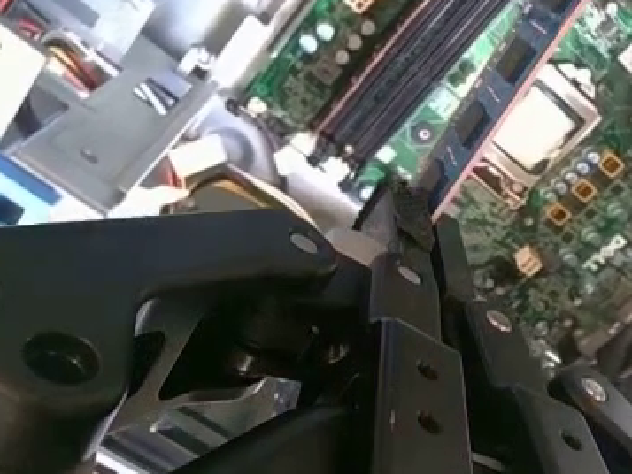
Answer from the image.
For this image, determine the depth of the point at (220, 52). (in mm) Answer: 363
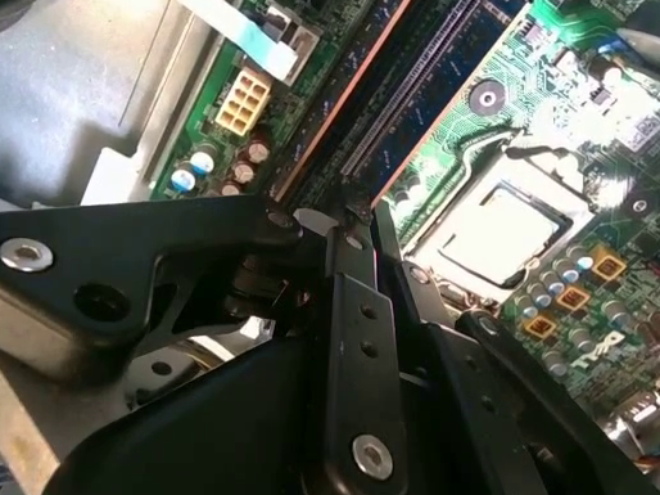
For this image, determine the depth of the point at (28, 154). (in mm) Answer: 194
